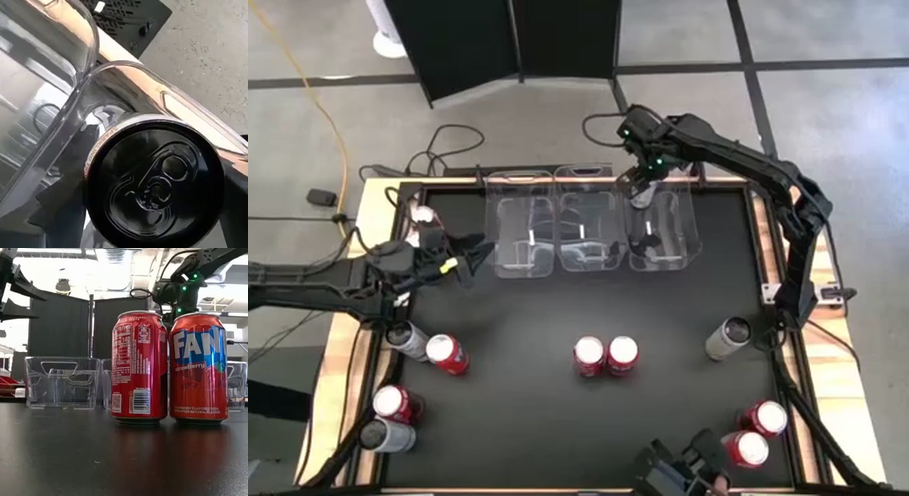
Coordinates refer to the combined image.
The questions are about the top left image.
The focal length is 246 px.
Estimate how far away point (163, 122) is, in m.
0.09
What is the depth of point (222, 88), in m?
1.18
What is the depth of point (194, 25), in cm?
115.9
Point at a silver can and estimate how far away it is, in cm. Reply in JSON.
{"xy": [153, 185], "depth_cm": 9.3}
